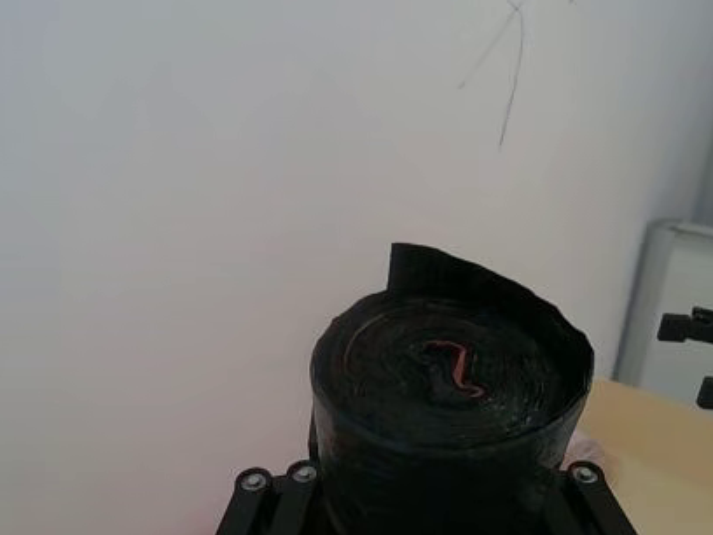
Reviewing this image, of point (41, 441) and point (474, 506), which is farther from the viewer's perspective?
point (41, 441)

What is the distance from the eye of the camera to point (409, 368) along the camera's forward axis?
125mm

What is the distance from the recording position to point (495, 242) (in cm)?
61.5

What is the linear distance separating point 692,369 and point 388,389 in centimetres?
95.4

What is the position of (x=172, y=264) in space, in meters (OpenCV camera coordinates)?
(-0.091, -0.001, 0.347)

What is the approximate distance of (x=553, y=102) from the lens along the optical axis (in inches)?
25.04

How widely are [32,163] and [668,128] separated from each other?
0.832 m

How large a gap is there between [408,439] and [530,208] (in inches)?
22.39

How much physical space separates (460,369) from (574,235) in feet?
2.173

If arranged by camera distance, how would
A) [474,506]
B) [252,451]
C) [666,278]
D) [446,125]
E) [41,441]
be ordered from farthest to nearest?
[666,278] → [446,125] → [252,451] → [41,441] → [474,506]

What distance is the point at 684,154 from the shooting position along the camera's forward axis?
98.3cm

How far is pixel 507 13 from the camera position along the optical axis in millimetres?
541

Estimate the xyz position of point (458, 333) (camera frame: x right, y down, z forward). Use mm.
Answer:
(20, 13, 134)

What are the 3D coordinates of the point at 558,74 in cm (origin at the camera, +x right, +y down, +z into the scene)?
(18.3, -17.4, 62.8)

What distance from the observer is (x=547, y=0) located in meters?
0.583

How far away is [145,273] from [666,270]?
812 millimetres

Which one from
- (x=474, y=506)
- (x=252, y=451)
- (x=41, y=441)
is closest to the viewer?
(x=474, y=506)

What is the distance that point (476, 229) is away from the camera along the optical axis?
1.910ft

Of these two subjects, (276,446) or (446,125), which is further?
(446,125)

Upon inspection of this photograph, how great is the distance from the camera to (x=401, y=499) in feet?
0.378

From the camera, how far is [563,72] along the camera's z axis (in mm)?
637

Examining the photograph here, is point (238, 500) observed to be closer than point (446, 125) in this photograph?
Yes
